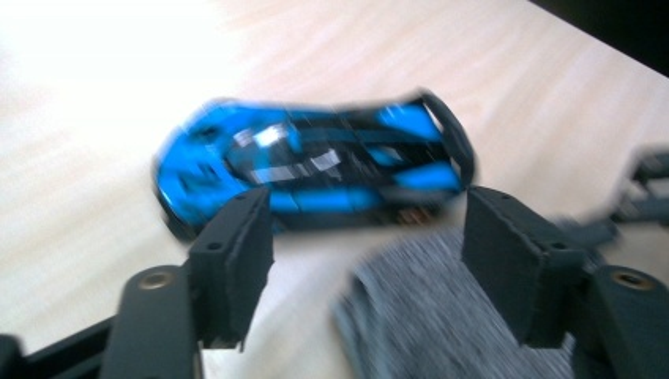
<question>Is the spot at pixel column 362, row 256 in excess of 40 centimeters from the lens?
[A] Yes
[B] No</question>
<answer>B</answer>
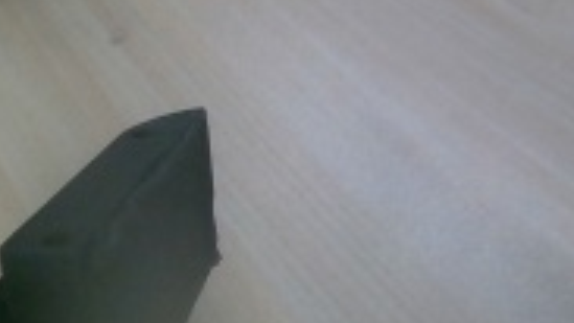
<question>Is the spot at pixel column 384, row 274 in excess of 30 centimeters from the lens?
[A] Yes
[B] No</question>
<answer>B</answer>
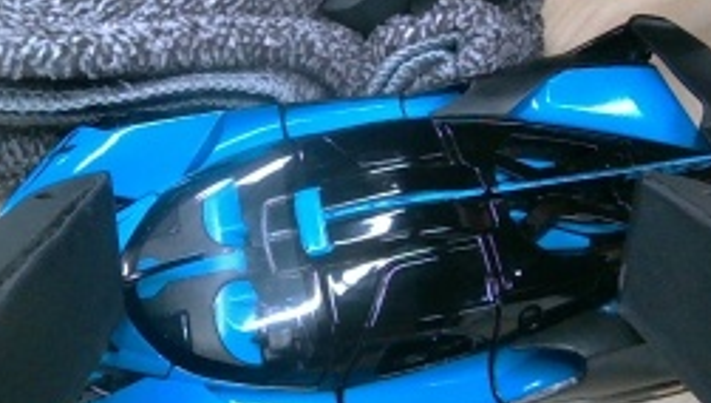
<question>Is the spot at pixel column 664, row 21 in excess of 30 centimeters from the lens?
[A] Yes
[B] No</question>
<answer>B</answer>
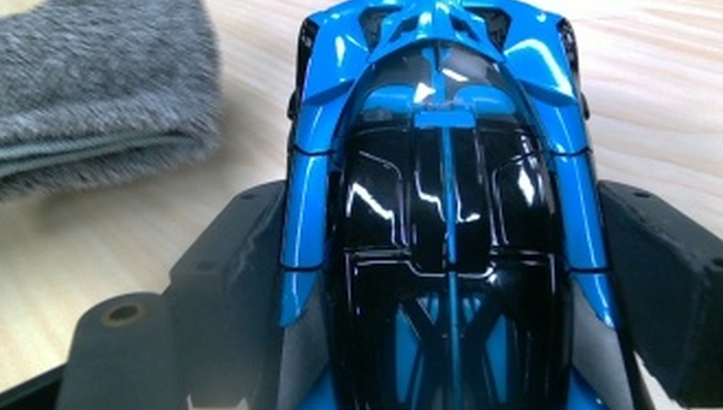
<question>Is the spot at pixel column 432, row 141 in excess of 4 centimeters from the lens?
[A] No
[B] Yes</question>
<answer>B</answer>
